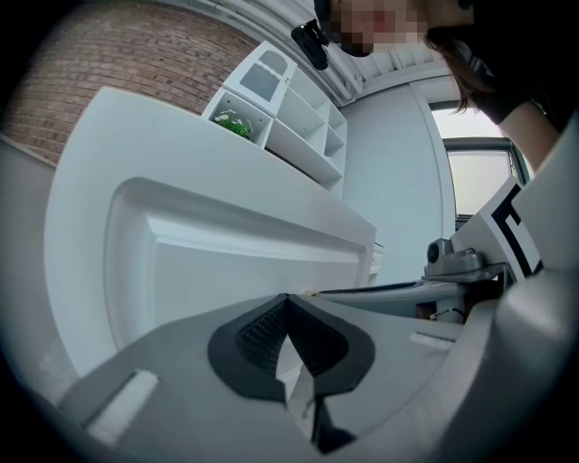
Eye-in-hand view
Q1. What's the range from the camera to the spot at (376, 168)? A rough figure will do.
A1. 44 in.

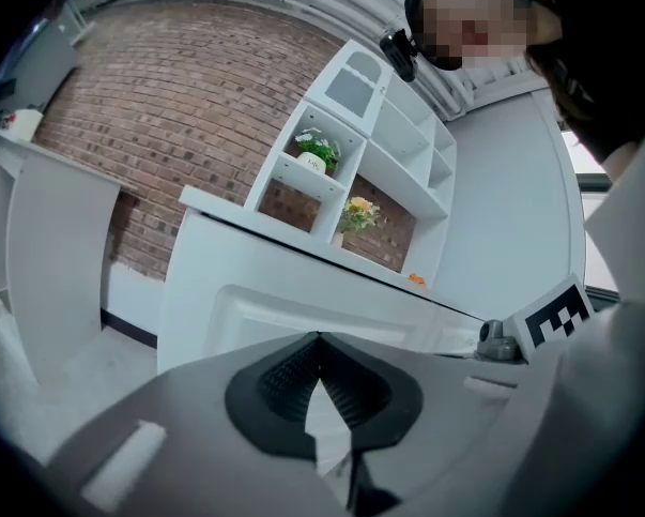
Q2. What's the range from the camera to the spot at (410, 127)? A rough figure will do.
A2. 27 in.

